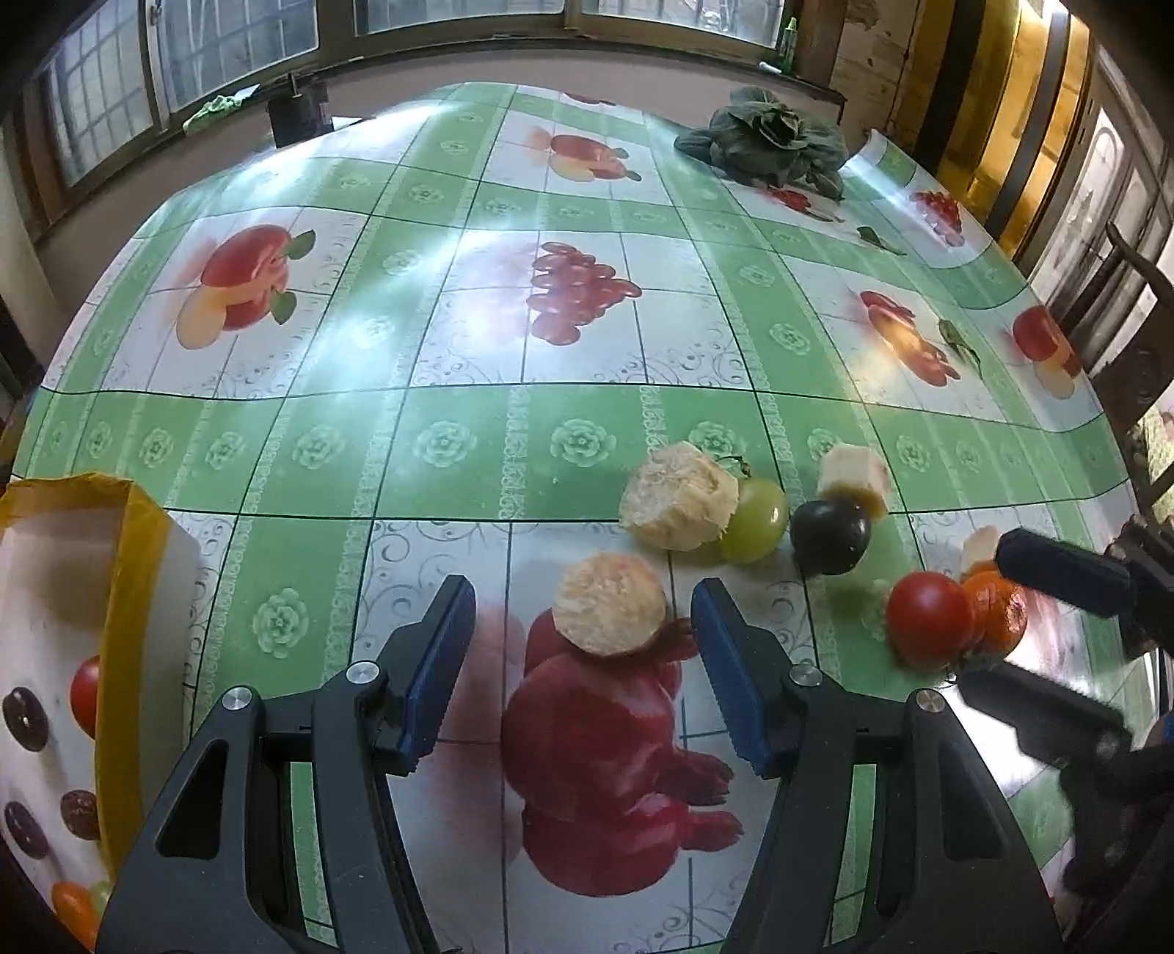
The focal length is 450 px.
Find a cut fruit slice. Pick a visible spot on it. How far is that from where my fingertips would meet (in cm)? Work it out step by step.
Where the fingertips would meet: pixel (580, 597), depth ≈ 13.1 cm
Cut fruit slice: pixel (610, 604), depth ≈ 11.6 cm
Ahead = object depth - fingertip depth = 11.6 - 13.1 = -1.5 cm
Right of the fingertips ≈ 0.8 cm
Down from the fingertips ≈ -0.2 cm
Distance = sqrt(ahead^2 + right^2 + down^2) = sqrt((-1.5)^2 + 0.8^2 + (-0.2)^2) = 1.7 cm
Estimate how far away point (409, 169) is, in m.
0.244
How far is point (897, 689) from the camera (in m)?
0.114
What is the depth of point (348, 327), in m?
0.190
